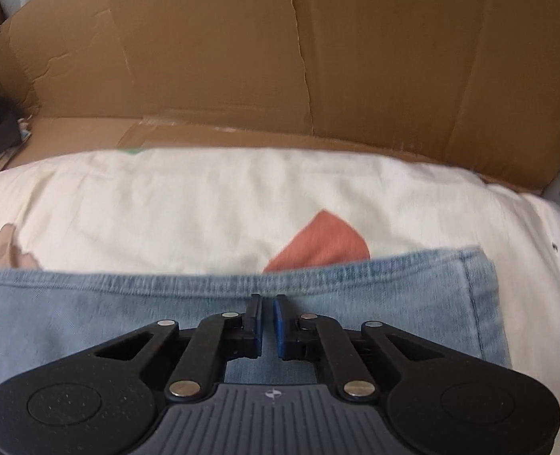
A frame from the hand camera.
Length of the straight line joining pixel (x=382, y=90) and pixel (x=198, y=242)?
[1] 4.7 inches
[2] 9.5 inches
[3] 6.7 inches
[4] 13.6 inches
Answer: 3
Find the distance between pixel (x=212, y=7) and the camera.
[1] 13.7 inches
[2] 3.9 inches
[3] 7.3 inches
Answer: 3
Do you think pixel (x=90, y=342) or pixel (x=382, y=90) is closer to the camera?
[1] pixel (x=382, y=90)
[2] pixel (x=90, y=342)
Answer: 2
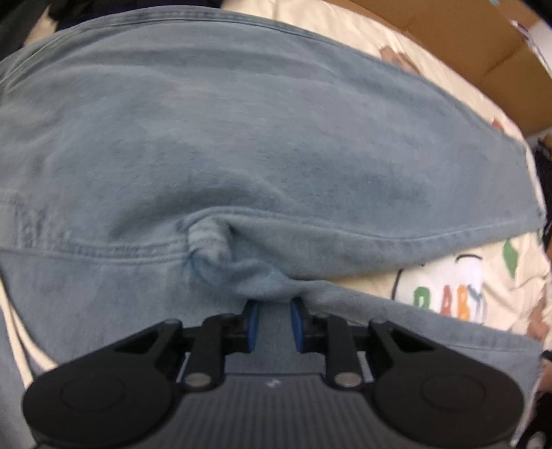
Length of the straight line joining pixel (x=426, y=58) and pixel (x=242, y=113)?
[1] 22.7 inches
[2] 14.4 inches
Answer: 2
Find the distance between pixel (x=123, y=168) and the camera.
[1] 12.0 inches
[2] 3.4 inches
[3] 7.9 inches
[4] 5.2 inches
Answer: 4
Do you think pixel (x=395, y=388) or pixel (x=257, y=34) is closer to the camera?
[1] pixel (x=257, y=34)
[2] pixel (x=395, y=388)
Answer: 2
